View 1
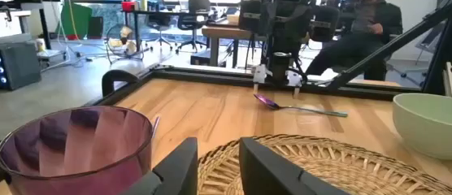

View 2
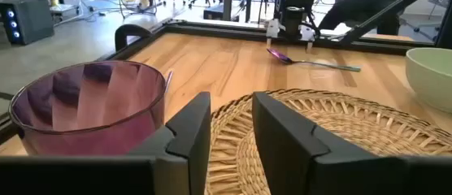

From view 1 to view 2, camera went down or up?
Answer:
down
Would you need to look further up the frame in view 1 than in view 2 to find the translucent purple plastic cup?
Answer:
no
